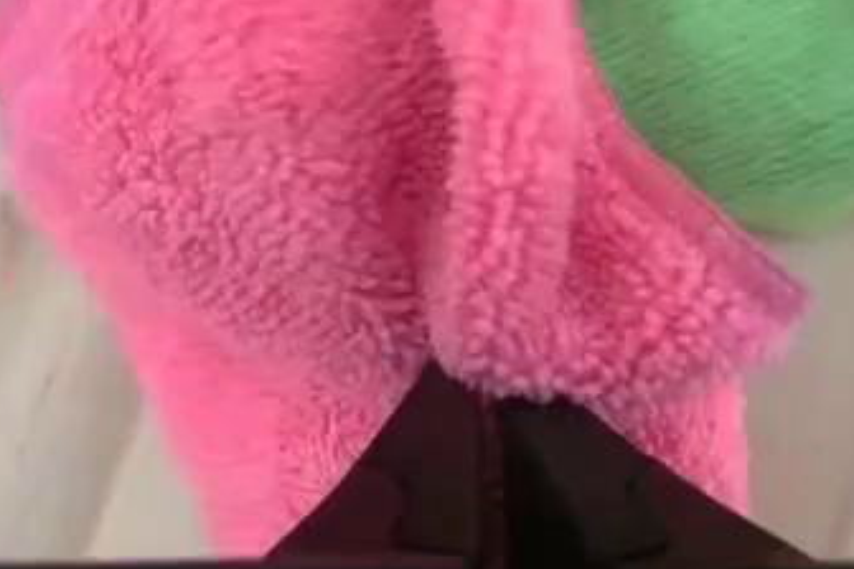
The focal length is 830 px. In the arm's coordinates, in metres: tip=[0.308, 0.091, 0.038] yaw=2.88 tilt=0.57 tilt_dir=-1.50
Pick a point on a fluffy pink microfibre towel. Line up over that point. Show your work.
Fluffy pink microfibre towel: at (346, 189)
Spot straight below the gripper: (522, 389)
Gap right in the image ≈ -0.016 m
Gap up in the image ≈ 0.024 m
Image right, in the arm's axes = (cos(yaw), sin(yaw)) = (cos(2.88), sin(2.88)) = (-0.966, 0.259)
Image up, in the arm's axes = (-sin(yaw), cos(yaw)) = (-0.259, -0.966)
Move = gap right * image right + gap up * image up = -0.016 * (-0.966, 0.259) + 0.024 * (-0.259, -0.966) = (0.009, -0.027) m
Target = tip + move = (0.308, 0.091) + (0.009, -0.027) = (0.317, 0.064) m
Distance to move = sqrt(0.009^2 + (-0.027)^2) = 0.028 m
Lined up before the move (within 0.02 m)? 0.028 >= 0.02, so no
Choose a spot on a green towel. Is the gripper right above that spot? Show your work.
Green towel: at (824, 46)
Spot straight below the gripper: (522, 389)
Gap right in the image ≈ 0.054 m
Gap up in the image ≈ 0.057 m
Image right, in the arm's axes = (cos(yaw), sin(yaw)) = (cos(2.88), sin(2.88)) = (-0.966, 0.259)
Image up, in the arm's axes = (-sin(yaw), cos(yaw)) = (-0.259, -0.966)
Move = gap right * image right + gap up * image up = 0.054 * (-0.966, 0.259) + 0.057 * (-0.259, -0.966) = (-0.067, -0.041) m
Target = tip + move = (0.308, 0.091) + (-0.067, -0.041) = (0.241, 0.050) m
Distance to move = sqrt((-0.067)^2 + (-0.041)^2) = 0.079 m
Lined up (within 0.02 m)? 0.079 >= 0.02, so no
